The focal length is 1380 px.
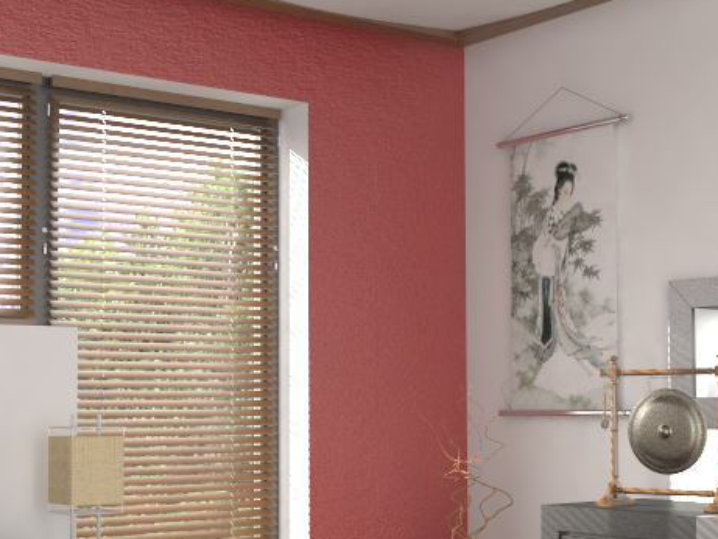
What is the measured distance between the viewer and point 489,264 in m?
5.65

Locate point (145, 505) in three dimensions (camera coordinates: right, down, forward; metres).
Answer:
(-0.79, 0.87, 5.05)

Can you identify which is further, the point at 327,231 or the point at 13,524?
the point at 327,231

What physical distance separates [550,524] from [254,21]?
7.11 ft

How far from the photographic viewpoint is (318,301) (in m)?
5.31

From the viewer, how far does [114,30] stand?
4876 mm

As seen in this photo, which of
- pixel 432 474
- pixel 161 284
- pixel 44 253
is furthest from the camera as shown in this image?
pixel 432 474

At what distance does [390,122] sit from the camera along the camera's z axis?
5.59 meters

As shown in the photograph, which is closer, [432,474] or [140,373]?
[140,373]

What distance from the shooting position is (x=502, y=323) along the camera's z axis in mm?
5571

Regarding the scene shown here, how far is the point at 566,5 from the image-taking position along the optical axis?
498 centimetres

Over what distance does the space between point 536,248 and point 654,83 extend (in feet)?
2.65

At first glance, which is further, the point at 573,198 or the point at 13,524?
the point at 573,198

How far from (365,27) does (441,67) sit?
2.02ft

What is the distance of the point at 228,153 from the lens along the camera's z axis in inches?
212

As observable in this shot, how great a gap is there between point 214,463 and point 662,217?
190cm

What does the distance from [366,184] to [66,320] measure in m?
1.32

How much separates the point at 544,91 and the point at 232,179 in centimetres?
127

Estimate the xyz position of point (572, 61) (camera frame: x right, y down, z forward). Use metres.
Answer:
(0.82, -0.80, 5.34)

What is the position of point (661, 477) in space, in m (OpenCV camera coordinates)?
(1.07, 0.74, 4.86)

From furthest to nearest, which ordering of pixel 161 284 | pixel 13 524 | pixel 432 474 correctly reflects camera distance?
pixel 432 474 > pixel 161 284 > pixel 13 524

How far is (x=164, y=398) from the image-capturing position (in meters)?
5.14

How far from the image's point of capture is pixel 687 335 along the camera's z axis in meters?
4.79
